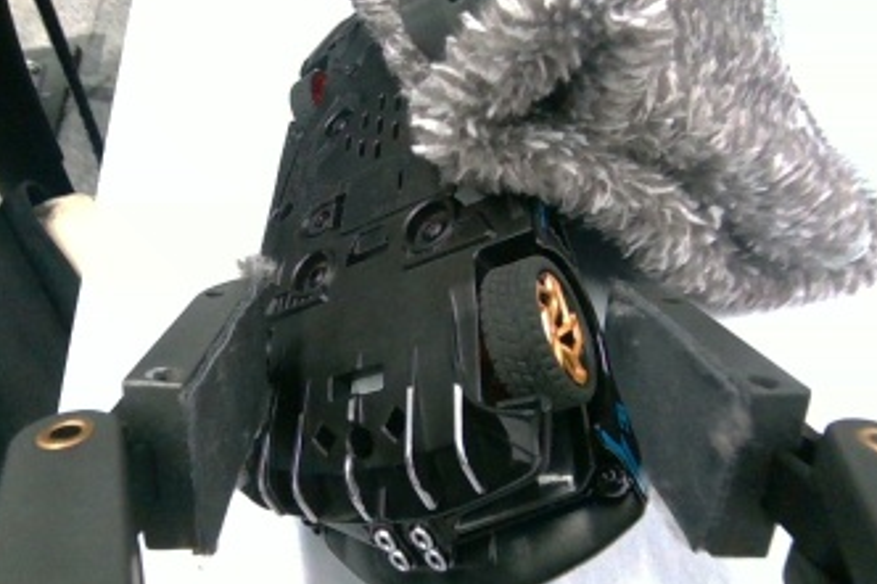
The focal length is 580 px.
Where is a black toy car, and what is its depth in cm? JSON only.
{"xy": [450, 450], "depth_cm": 6.8}
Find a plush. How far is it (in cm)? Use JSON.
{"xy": [616, 85], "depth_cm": 9.1}
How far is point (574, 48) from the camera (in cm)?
8.6
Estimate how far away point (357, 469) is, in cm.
7.4
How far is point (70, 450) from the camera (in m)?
0.057
